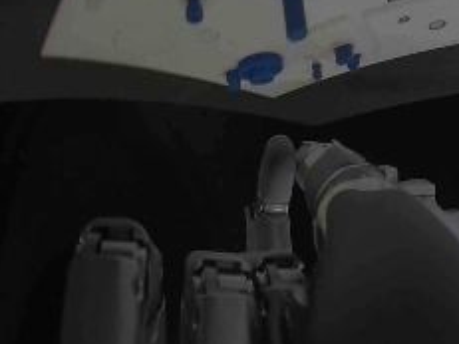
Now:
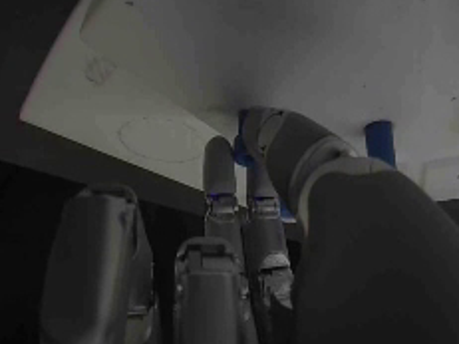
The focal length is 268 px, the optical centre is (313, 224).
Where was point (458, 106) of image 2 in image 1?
out of view
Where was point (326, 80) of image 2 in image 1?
out of view
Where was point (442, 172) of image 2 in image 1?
[381, 17]
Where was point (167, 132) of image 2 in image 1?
[148, 29]
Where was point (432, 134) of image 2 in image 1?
out of view
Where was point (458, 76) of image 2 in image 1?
out of view
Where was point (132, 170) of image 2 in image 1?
[128, 72]
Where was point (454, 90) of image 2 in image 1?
out of view
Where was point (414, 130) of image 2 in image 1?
out of view
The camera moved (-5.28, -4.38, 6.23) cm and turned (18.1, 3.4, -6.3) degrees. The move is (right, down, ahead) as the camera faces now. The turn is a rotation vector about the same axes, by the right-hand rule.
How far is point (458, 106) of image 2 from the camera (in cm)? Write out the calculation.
Same point in image 1: out of view, so can't triangulate
Depth by eye ≈ 14.8 cm
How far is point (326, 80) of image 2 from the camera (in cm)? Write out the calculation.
Same point in image 1: out of view, so can't triangulate
Depth by eye ≈ 10.8 cm
